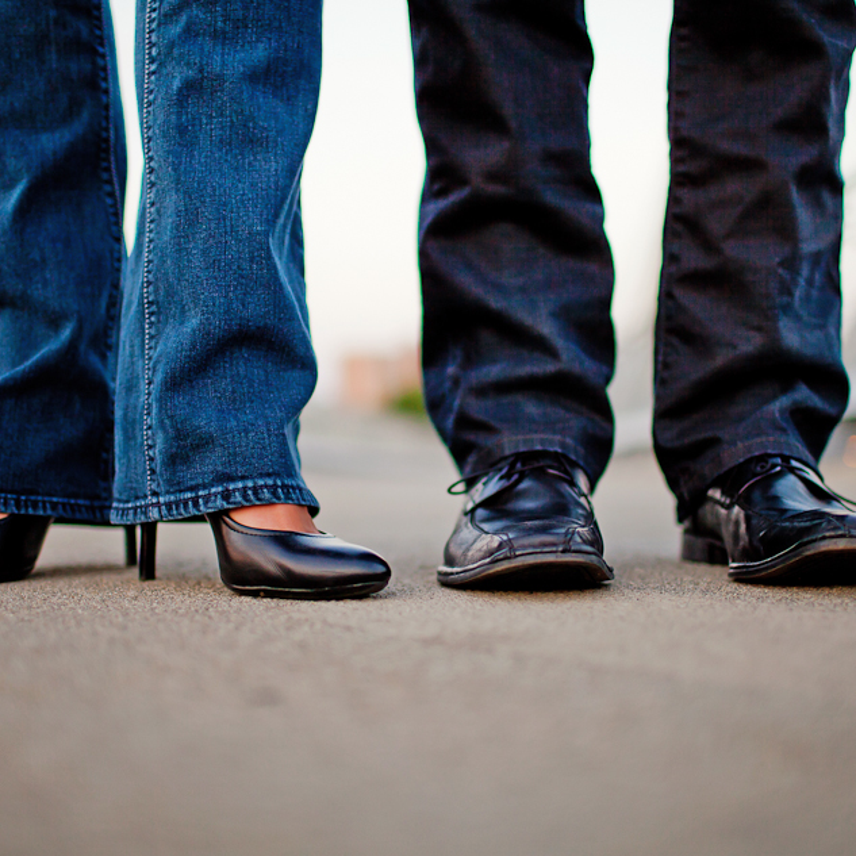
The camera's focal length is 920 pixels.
How much distance separates the camera from the leather dress shoe at column 793, row 529 (inches)?
30.4 inches.
In this photo, does the jeans hem at column 212, row 502 lie less than 70 inches from the point the shot was taken from?
Yes.
How far from the camera would you say the shoelace at column 511, row 476 is (inches)?
32.8 inches.
Estimate depth: the black high heel shoe at column 283, row 561. Report lengths in inches.
28.4 inches.
Next: the spot at pixel column 77, row 461 or the spot at pixel column 154, row 302, which is closer to the camera?
The spot at pixel column 154, row 302.
Estimate the distance that separates the shoelace at column 511, row 476 and the shoe sole at column 810, row 561. Report lengths in inches.
10.1 inches.
Of the two, the spot at pixel column 70, row 31 and the shoe sole at column 810, row 561, which one is farther back?
The spot at pixel column 70, row 31.
